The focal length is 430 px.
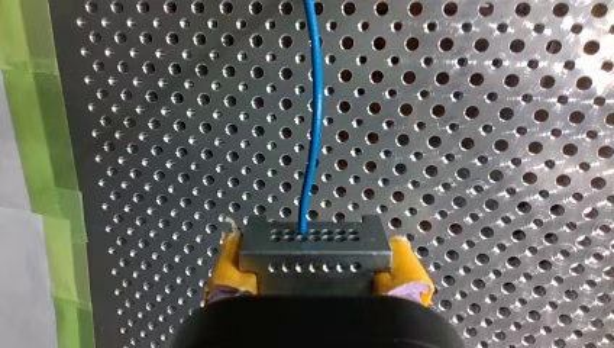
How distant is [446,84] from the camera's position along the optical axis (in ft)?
0.891

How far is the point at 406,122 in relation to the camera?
0.284m

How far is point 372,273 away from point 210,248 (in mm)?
244

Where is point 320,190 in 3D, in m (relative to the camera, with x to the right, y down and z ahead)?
(0.009, 0.003, 0.311)

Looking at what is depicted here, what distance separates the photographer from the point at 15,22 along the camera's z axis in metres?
0.320

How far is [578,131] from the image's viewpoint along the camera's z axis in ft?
0.869

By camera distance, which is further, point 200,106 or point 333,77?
point 200,106

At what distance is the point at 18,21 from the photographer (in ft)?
1.047

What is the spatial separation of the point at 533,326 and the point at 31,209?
0.409 m

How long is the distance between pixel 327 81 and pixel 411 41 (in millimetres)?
58

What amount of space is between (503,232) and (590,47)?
0.123m

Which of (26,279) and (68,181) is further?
(26,279)

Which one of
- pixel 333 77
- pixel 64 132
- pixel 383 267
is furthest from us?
pixel 64 132

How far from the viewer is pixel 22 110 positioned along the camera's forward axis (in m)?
0.343

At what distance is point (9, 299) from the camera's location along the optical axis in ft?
1.381

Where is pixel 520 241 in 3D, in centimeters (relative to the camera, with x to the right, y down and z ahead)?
(14.2, 3.7, 29.4)

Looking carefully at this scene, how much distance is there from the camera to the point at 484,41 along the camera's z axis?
26.3 centimetres

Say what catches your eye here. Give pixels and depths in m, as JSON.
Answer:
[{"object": "gray connector", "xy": [316, 245], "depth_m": 0.127}, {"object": "counter", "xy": [469, 145], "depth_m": 0.284}]
